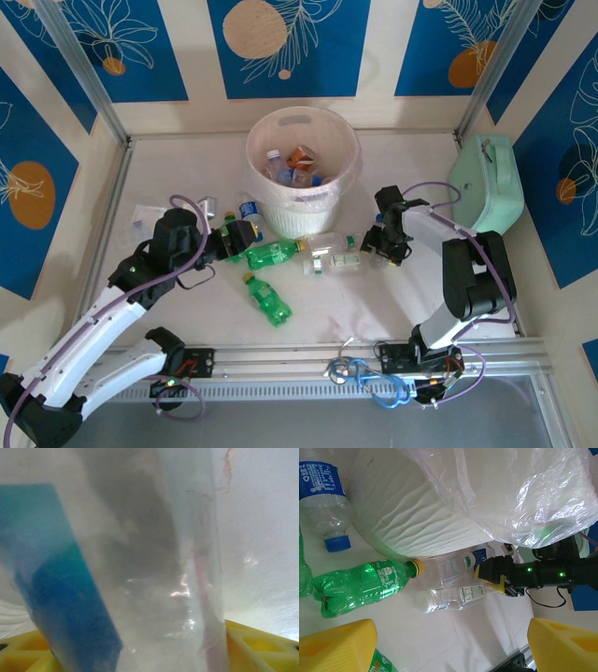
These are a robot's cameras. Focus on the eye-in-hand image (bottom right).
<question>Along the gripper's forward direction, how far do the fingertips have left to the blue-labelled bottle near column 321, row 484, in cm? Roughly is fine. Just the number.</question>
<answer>18</answer>
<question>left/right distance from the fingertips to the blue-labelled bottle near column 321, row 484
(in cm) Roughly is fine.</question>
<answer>16 to the left</answer>
